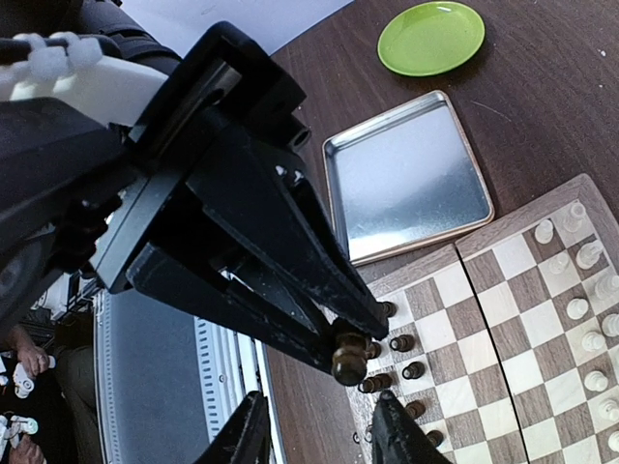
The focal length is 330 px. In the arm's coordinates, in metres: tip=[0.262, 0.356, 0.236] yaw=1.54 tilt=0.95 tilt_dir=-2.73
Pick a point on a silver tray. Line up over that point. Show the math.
Silver tray: pixel (409, 190)
Going straight down, the gripper lands at: (438, 372)
Offset right in the picture ≈ -0.012 m
Offset up in the picture ≈ 0.186 m
Picture right, in the arm's axes = (cos(yaw), sin(yaw)) = (cos(1.54), sin(1.54)) = (0.031, 1.000)
Picture up, in the arm's axes = (-sin(yaw), cos(yaw)) = (-1.000, 0.031)
Move = offset right * picture right + offset up * picture up = -0.012 * (0.031, 1.000) + 0.186 * (-1.000, 0.031) = (-0.186, -0.006) m
New position = tip + move = (0.262, 0.356) + (-0.186, -0.006) = (0.076, 0.350) m
Length of the move = sqrt((-0.186)^2 + (-0.006)^2) = 0.186 m
Lined up already (within 0.02 m)? 0.186 >= 0.02, so no
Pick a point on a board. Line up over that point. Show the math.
Board: pixel (523, 299)
Going straight down, the gripper lands at: (438, 372)
Offset right in the picture ≈ 0.080 m
Offset up in the picture ≈ 0.049 m
Picture right, in the arm's axes = (cos(yaw), sin(yaw)) = (cos(1.54), sin(1.54)) = (0.031, 1.000)
Picture up, in the arm's axes = (-sin(yaw), cos(yaw)) = (-1.000, 0.031)
Move = offset right * picture right + offset up * picture up = 0.080 * (0.031, 1.000) + 0.049 * (-1.000, 0.031) = (-0.047, 0.082) m
New position = tip + move = (0.262, 0.356) + (-0.047, 0.082) = (0.215, 0.438) m
Length of the move = sqrt((-0.047)^2 + 0.082^2) = 0.095 m
Lined up already (within 0.02 m)? 0.095 >= 0.02, so no
